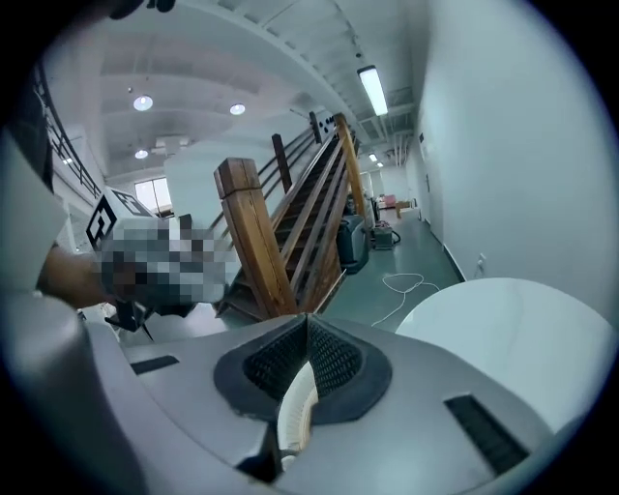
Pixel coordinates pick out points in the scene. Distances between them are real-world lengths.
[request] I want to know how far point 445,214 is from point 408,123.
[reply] 2.34 m or so.
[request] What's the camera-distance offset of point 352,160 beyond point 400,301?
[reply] 0.86 m, approximately.
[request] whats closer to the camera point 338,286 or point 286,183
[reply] It's point 338,286.
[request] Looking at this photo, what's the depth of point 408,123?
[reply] Looks like 2.25 m.
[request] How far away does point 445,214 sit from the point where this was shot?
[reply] I'd estimate 1.56 m.
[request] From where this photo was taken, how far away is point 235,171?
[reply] Roughly 0.54 m from the viewpoint.
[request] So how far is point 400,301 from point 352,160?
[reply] 2.03 m
